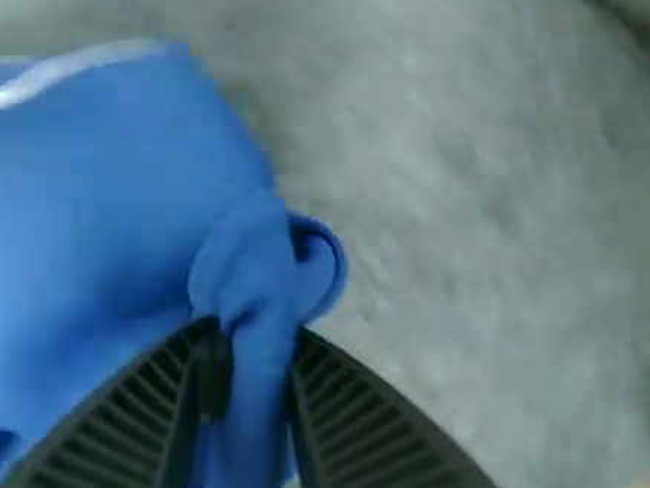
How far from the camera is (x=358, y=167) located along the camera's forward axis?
0.25 metres

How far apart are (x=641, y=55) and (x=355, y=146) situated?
0.364 feet

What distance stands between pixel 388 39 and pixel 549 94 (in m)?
0.06

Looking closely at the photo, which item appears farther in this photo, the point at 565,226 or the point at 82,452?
the point at 565,226

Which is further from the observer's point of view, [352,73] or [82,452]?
[352,73]

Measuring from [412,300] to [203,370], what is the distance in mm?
147

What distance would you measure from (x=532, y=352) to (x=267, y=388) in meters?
0.16

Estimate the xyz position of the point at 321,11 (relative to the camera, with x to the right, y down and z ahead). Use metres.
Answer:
(-0.001, -0.086, 0.247)

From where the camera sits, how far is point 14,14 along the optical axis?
23.8 cm

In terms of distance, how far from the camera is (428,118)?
251 millimetres

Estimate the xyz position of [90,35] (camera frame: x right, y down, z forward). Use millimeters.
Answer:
(-86, -77, 240)

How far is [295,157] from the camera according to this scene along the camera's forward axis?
0.815ft

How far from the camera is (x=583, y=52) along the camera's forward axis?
25.4cm

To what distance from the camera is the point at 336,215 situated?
251mm

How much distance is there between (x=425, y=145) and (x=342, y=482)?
177mm

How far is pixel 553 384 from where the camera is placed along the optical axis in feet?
0.85

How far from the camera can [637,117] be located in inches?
10.12

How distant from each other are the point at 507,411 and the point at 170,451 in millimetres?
188

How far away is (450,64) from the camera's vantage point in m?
0.25

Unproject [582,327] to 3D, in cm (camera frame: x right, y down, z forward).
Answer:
(9.5, 3.1, 25.9)
